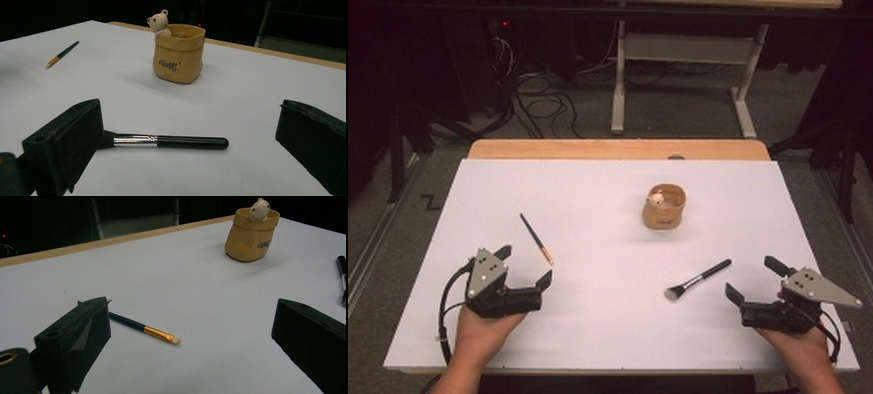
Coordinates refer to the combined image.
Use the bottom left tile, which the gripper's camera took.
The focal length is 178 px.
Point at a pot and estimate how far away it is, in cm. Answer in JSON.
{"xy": [250, 236], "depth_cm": 29.9}
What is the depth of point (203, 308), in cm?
23.5
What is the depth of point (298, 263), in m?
0.326
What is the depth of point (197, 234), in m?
0.448
